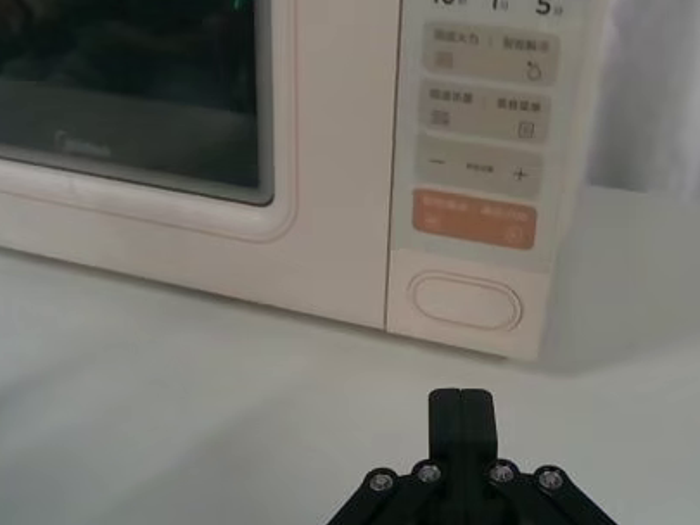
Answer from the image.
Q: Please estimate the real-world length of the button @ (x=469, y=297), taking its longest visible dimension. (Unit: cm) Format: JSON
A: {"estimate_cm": 5.7}
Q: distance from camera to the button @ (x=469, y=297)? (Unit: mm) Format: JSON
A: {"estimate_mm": 339}
